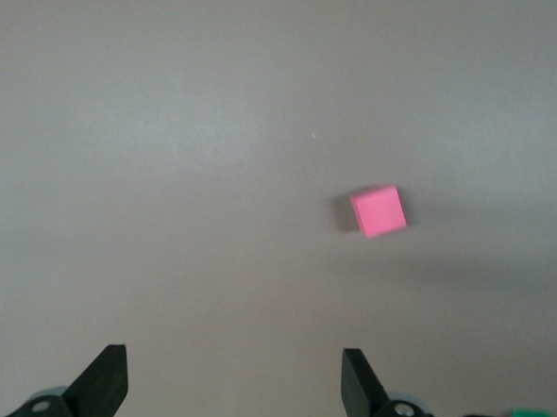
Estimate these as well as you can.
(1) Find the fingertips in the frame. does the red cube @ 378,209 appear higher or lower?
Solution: higher
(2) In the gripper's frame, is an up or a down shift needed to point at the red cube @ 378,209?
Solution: up
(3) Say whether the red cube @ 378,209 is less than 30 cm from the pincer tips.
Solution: no
